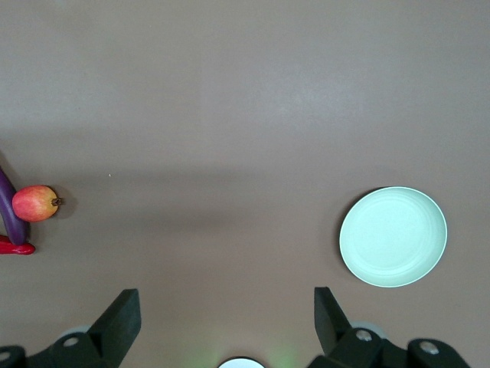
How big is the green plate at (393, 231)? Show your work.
Physical size ≈ 22.4 cm
Opposite edges: (340, 236), (446, 236)
Apparent size = 446 - 340 = 106 px
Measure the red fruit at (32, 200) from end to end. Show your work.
Physical size ≈ 7.7 cm
Opposite edges: (21, 189), (49, 217)
Apparent size = √((49 - 21)² + (217 - 189)²) = 40 px
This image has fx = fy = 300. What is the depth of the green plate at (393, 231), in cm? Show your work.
Depth = focal length × physical size / apparent size = 300 × 22.4 / 106 = 63.4 cm
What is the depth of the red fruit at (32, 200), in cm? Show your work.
Depth = focal length × physical size / apparent size = 300 × 7.7 / 40 = 57.8 cm
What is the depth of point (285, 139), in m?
0.618
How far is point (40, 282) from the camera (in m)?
0.706
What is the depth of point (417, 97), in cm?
59.0
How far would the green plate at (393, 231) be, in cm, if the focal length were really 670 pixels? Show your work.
Depth = focal length × physical size / apparent size = 670 × 22.4 / 106 = 141.6 cm
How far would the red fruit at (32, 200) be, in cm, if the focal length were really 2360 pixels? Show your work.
Depth = focal length × physical size / apparent size = 2360 × 7.7 / 40 = 454.3 cm
